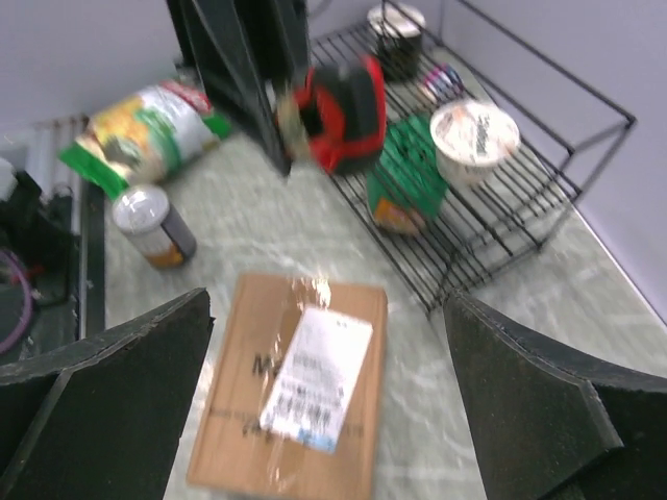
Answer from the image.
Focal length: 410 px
Operator: Let's figure out how wide the white cup located at (474,136) is. In m, please. Leave out the unit.
Robot: 0.093
Operator: Can you measure the box located at (325,302) to the green packet located at (401,182)? In m, please. Leave out the unit.
Robot: 0.176
Operator: From the camera, how far is the white cup located at (474,136)? In m, please. Leave out the unit.
Robot: 0.447
